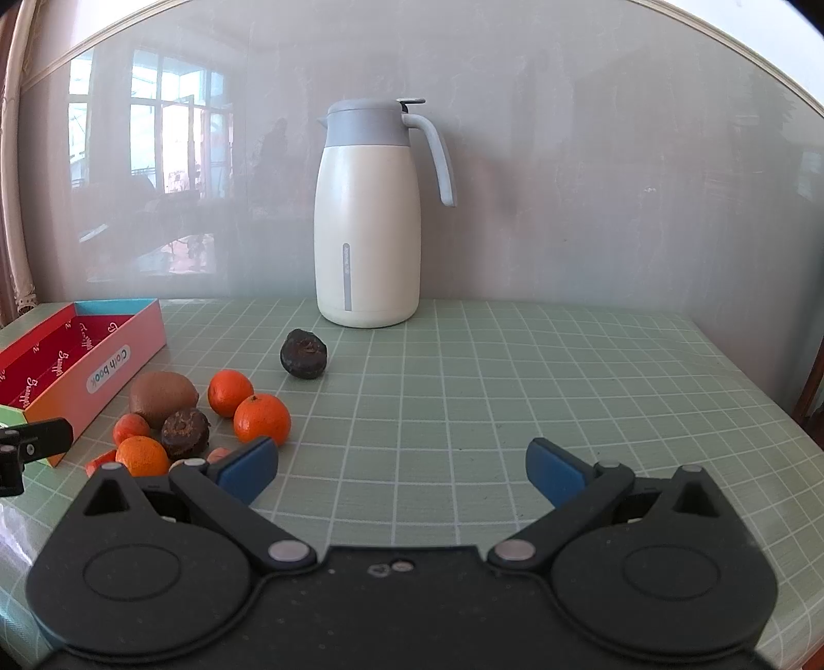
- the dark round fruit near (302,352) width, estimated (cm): 4.5
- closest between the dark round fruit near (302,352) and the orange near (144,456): orange
